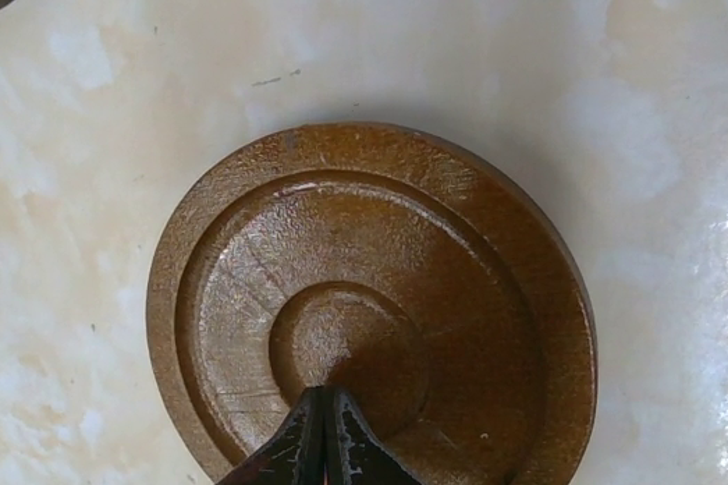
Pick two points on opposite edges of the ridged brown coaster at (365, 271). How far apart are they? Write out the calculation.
Actual size ≈ 10.4 cm
Edges: (150, 277), (594, 348)
Size in pixels = √((594 − 150)² + (348 − 277)²) = 450 px
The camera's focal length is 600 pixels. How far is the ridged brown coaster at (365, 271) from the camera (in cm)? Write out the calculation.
Depth = focal length × actual size ÷ size in pixels = 600 × 10.4 ÷ 450 = 13.9 cm
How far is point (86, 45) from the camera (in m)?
0.15
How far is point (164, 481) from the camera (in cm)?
18.8
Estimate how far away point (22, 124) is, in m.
0.17
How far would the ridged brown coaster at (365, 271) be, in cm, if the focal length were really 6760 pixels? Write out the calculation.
Depth = focal length × actual size ÷ size in pixels = 6760 × 10.4 ÷ 450 = 156.2 cm
